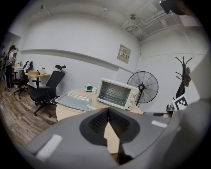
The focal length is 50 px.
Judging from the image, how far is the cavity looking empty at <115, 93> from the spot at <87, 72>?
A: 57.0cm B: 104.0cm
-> B
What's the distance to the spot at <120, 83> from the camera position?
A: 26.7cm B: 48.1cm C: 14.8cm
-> B
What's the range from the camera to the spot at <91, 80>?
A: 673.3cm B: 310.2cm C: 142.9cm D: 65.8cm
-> C
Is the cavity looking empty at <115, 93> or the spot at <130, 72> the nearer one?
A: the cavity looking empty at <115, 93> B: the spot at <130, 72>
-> A
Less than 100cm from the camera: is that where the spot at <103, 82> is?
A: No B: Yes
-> B
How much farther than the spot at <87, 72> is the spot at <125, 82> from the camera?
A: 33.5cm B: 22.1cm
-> A
